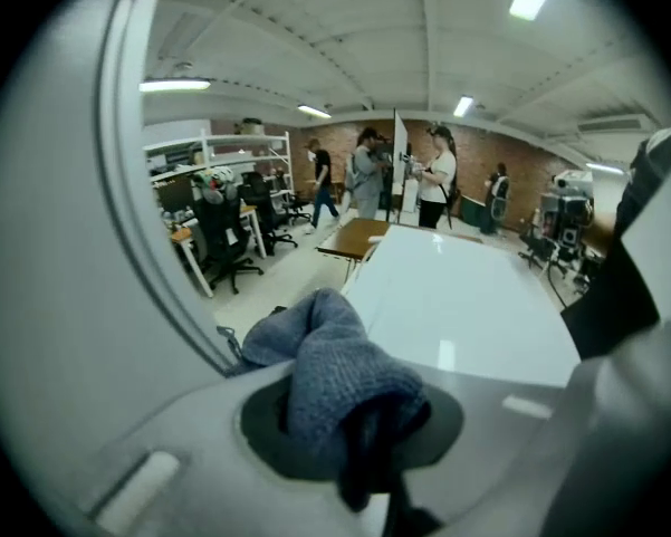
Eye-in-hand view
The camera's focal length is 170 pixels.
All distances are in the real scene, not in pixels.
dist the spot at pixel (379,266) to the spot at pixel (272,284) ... 1.75 m
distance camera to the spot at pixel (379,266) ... 0.22 m
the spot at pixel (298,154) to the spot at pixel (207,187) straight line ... 4.90 m
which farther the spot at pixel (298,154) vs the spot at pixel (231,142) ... the spot at pixel (298,154)
